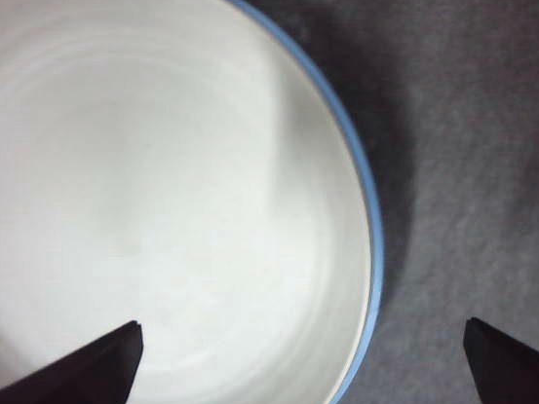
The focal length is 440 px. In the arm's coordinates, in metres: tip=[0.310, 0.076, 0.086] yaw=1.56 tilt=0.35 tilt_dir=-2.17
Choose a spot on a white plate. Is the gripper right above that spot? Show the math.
White plate: at (179, 183)
Going straight down, the gripper lands at: (343, 282)
Gap right in the picture ≈ -0.074 m
Gap up in the picture ≈ 0.035 m
Picture right, in the arm's axes = (cos(yaw), sin(yaw)) = (cos(1.56), sin(1.56)) = (0.011, 1.000)
Picture up, in the arm's axes = (-sin(yaw), cos(yaw)) = (-1.000, 0.011)
Move = gap right · picture right + gap up · picture up = -0.074 · (0.011, 1.000) + 0.035 · (-1.000, 0.011) = (-0.036, -0.074) m
New position = tip + move = (0.310, 0.076) + (-0.036, -0.074) = (0.274, 0.002) m
Length of the move = √((-0.036)² + (-0.074)²) = 0.082 m
Lined up (within 0.02 m)? 0.082 ≥ 0.02, so no
